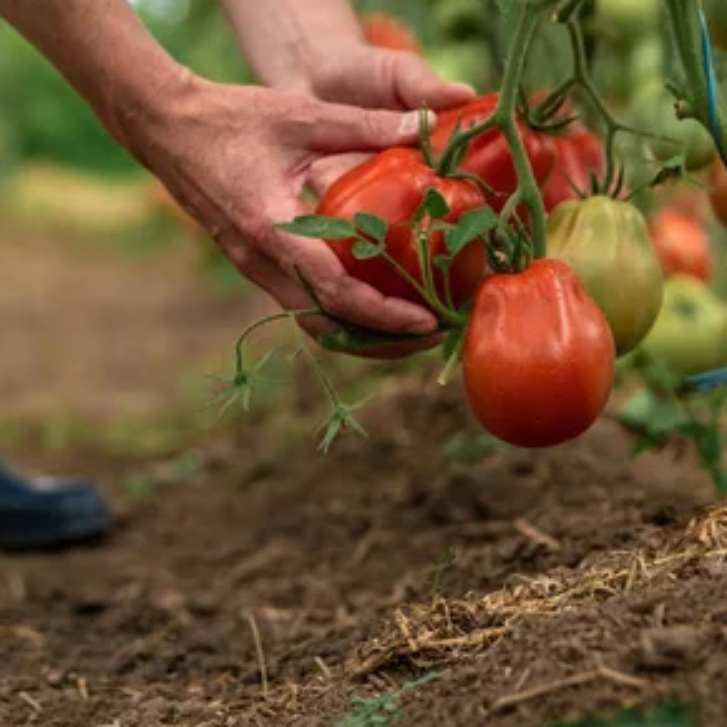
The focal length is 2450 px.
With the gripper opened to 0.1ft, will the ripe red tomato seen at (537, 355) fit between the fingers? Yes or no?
no
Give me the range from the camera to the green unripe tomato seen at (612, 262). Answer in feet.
4.1
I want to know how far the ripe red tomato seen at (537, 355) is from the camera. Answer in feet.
3.9
